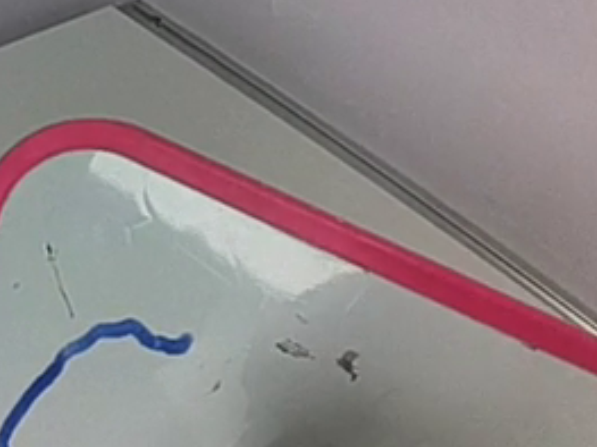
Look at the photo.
Say the depth of pixel (10, 441). A rough figure will do. Reply in plain English.
Relative to the camera, pixel (10, 441) sits at a depth of 149 millimeters.
depth from camera for pixel (293, 203)
A rough figure will do. Reply in plain English.
The depth of pixel (293, 203) is 137 millimeters.
Pixel (466, 66) — depth? A rough figure will do. Reply in plain English.
Seen from the camera, pixel (466, 66) lies at a depth of 546 millimeters.
For pixel (278, 112) and pixel (112, 141), which is farther from the camera? Reply in plain English.
Comparing pixel (278, 112) with pixel (112, 141), the object at greater depth is pixel (278, 112).
I'm checking: pixel (62, 352) further than 250 millimeters from the camera? True or false?
false
Where along the depth axis is pixel (400, 289), counting from the camera? A rough figure will do. Reply in plain English.
The distance between the camera and pixel (400, 289) comes out to 135 millimeters.
Tell me how far it is between pixel (112, 141) and pixel (466, 66). A rough figure will do. Reply in plain English.
In the real scene, pixel (112, 141) and pixel (466, 66) are separated by 445 millimeters, point to point.
need distance pixel (400, 289) to pixel (293, 203)
A rough figure will do. Reply in plain English.
The distance from pixel (400, 289) to pixel (293, 203) is 24 millimeters.
